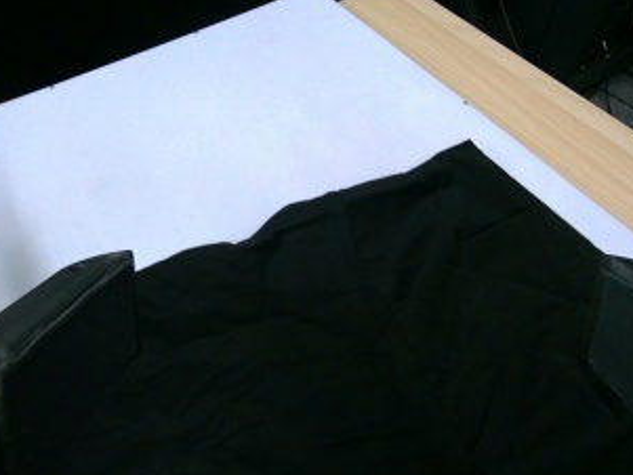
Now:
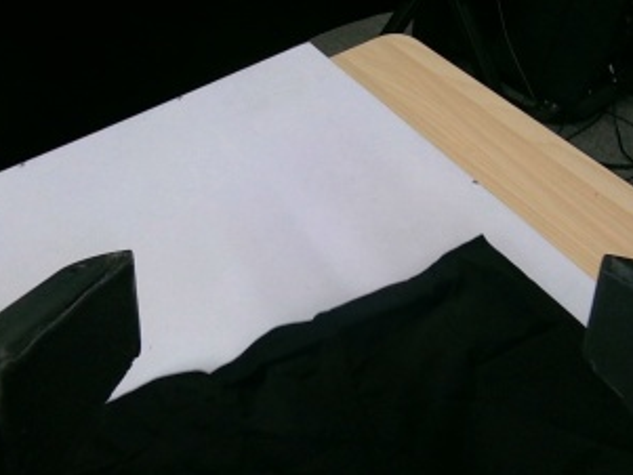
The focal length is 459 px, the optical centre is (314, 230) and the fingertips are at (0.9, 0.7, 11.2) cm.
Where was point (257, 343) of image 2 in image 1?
[274, 217]
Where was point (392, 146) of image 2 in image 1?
[391, 72]
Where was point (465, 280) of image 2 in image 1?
[454, 174]
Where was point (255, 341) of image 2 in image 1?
[272, 216]
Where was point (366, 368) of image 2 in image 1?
[368, 237]
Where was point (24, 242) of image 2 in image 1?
[58, 150]
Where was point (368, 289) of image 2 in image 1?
[369, 177]
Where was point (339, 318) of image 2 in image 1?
[346, 196]
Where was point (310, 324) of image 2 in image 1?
[320, 200]
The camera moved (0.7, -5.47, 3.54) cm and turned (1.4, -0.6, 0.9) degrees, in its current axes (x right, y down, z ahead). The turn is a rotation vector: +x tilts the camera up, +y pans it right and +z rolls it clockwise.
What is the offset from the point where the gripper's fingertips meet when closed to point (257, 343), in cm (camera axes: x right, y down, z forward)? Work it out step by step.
Same point in image 1: (274, 217)
Lens distortion: small
Without the rotation = (274, 217) rotated by (-1.4, 0.6, -0.9) degrees = (279, 229)
Shift in y = 229 - 343 = -114 px
Pixels from centre = 229 - 230 = -1 px
Depth = (focal length * move down - pixels from centre * move ahead) / shift = (459 * (-5.47) - (-1) * 3.54) / (-114) = (-2510.73 - (-3.54)) / (-114) = -2507.19 / (-114) = 22.0 cm
Right of the camera = (x - centre x) * depth / focal length = (257 - 314) * 22.0 / 459 = -2.7 cm
Down from the camera = (y - centre y) * depth / focal length = (343 - 230) * 22.0 / 459 = 5.4 cm
Offset = (right, down, depth) - fingertips = (-2.7, 5.4, 22.0) - (0.9, 0.7, 11.2) = (-3.6, 4.7, 10.8) cm
Would closing now pinch that exact spot? no
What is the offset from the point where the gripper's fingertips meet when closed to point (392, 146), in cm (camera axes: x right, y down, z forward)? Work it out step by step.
Same point in image 1: (391, 72)
Lens distortion: small
Without the rotation = (391, 72) rotated by (-1.4, 0.6, -0.9) degrees = (393, 83)
Shift in y = 83 - 146 = -63 px
Pixels from centre = 83 - 230 = -147 px
Depth = (focal length * move down - pixels from centre * move ahead) / shift = (459 * (-5.47) - (-147) * 3.54) / (-63) = (-2510.73 - (-520.38)) / (-63) = -1990.35 / (-63) = 31.6 cm
Right of the camera = (x - centre x) * depth / focal length = (392 - 314) * 31.6 / 459 = 5.4 cm
Down from the camera = (y - centre y) * depth / focal length = (146 - 230) * 31.6 / 459 = -5.8 cm
Offset = (right, down, depth) - fingertips = (5.4, -5.8, 31.6) - (0.9, 0.7, 11.2) = (4.5, -6.5, 20.4) cm
Would closing now pinch that exact spot? no
